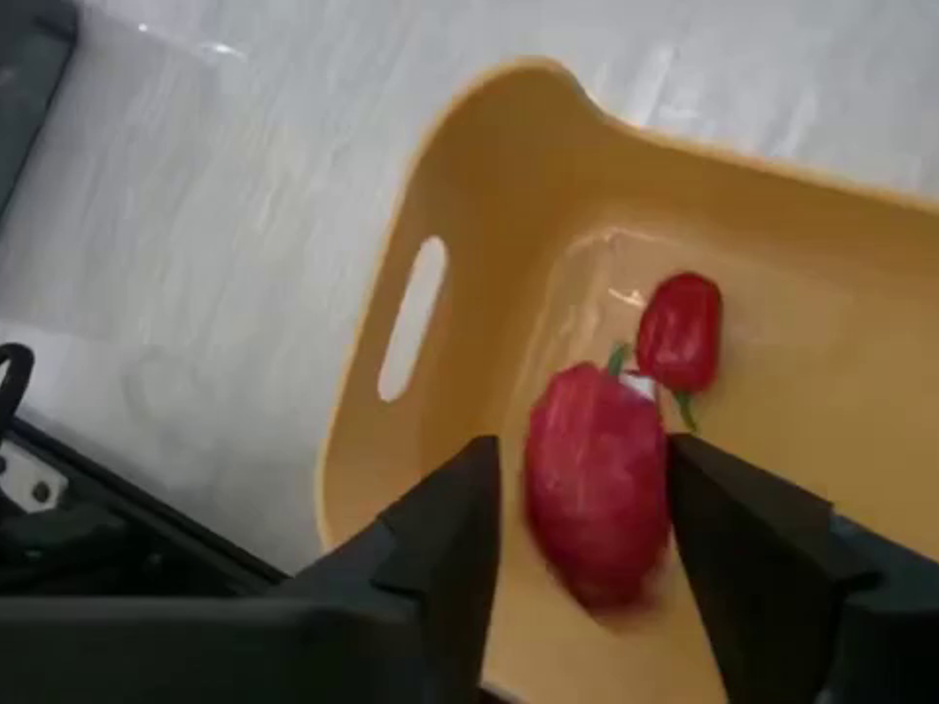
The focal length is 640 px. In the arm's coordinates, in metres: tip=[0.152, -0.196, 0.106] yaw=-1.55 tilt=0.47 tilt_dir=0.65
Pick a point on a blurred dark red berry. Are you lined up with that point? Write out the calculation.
Blurred dark red berry: pixel (597, 480)
Where the gripper would land: (578, 468)
Error right in the image ~ 0.004 m
Error up in the image ~ -0.002 m
Image right, in the arm's axes = (cos(yaw), sin(yaw)) = (cos(-1.55), sin(-1.55)) = (0.021, -1.000)
Image up, in the arm's axes = (-sin(yaw), cos(yaw)) = (1.000, 0.021)
Move = error right * image right + error up * image up = 0.004 * (0.021, -1.000) + (-0.002) * (1.000, 0.021) = (-0.002, -0.004) m
Target = tip + move = (0.152, -0.196) + (-0.002, -0.004) = (0.150, -0.200) m
Distance to move = sqrt((-0.002)**2 + (-0.004)**2) = 0.004 m
Lined up (within 0.02 m)? 0.004 < 0.02, so yes
